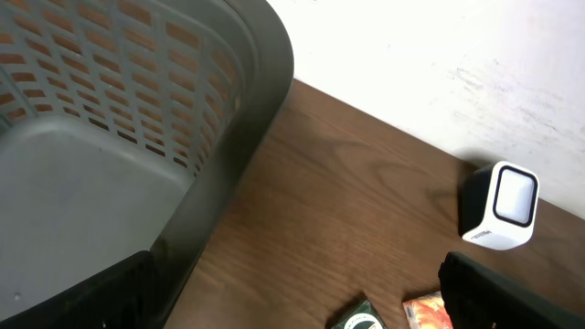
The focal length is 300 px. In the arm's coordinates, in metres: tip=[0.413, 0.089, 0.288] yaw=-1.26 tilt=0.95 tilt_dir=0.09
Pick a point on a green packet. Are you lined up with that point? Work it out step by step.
Green packet: at (360, 312)
Spot straight below the gripper: (219, 300)
Error right in the picture ≈ 0.170 m
Error up in the picture ≈ -0.010 m
Picture right, in the arm's axes = (cos(yaw), sin(yaw)) = (cos(-1.26), sin(-1.26)) = (0.306, -0.952)
Picture up, in the arm's axes = (-sin(yaw), cos(yaw)) = (0.952, 0.306)
Move = error right × picture right + error up × picture up = 0.170 × (0.306, -0.952) + (-0.010) × (0.952, 0.306) = (0.043, -0.165) m
Target = tip + move = (0.413, 0.089) + (0.043, -0.165) = (0.456, -0.076) m
Length of the move = √(0.043² + (-0.165)²) = 0.171 m
Lined up (within 0.02 m)? 0.171 ≥ 0.02, so no
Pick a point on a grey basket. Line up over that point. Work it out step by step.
Grey basket: at (144, 82)
Spot straight below the gripper: (219, 300)
Error right in the picture ≈ -0.095 m
Error up in the picture ≈ 0.164 m
Picture right, in the arm's axes = (cos(yaw), sin(yaw)) = (cos(-1.26), sin(-1.26)) = (0.306, -0.952)
Picture up, in the arm's axes = (-sin(yaw), cos(yaw)) = (0.952, 0.306)
Move = error right × picture right + error up × picture up = -0.095 × (0.306, -0.952) + 0.164 × (0.952, 0.306) = (0.127, 0.141) m
Target = tip + move = (0.413, 0.089) + (0.127, 0.141) = (0.540, 0.230) m
Length of the move = √(0.127² + 0.141²) = 0.190 m
Lined up before moving (within 0.02 m)? 0.190 ≥ 0.02, so no
